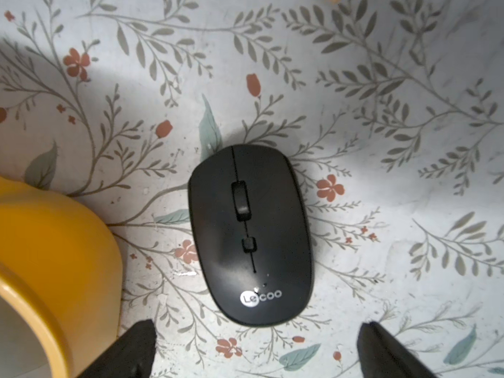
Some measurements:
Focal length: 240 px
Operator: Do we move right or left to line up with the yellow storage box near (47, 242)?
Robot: Left.
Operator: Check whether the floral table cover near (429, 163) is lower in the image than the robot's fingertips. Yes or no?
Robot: No.
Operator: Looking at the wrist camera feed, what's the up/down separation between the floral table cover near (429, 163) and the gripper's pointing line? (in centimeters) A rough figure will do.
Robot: 4 cm up.
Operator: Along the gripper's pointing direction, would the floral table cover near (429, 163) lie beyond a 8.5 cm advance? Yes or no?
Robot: No.
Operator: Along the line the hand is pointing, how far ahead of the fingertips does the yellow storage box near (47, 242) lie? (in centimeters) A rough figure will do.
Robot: Roughly 2 cm.
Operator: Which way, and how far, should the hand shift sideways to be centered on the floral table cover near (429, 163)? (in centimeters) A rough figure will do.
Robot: 9 cm right.
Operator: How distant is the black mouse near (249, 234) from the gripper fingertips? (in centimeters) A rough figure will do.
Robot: Roughly 4 cm.
